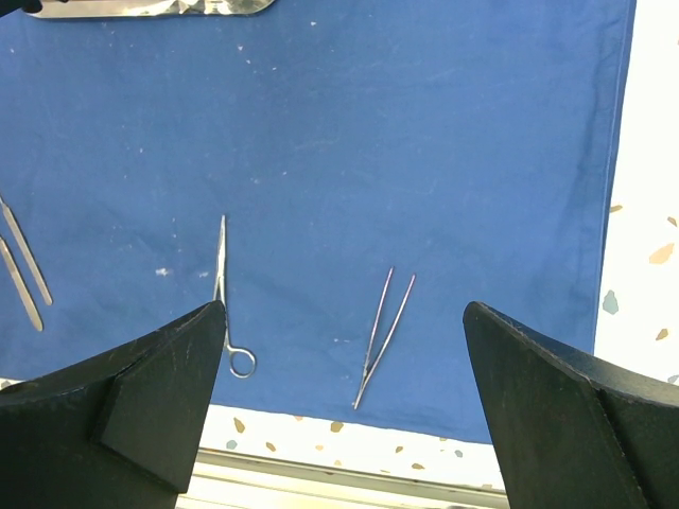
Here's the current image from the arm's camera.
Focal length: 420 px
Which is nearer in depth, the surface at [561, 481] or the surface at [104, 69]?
the surface at [561, 481]

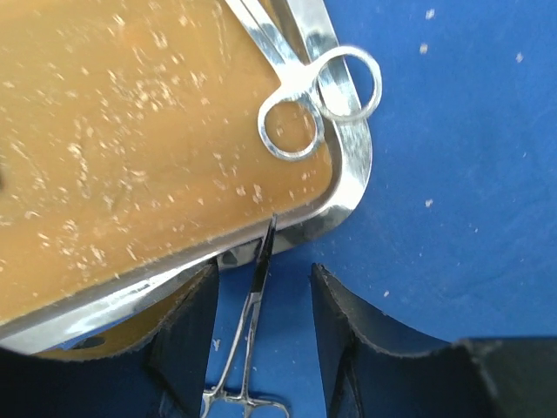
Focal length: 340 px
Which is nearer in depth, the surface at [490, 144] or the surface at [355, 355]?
the surface at [355, 355]

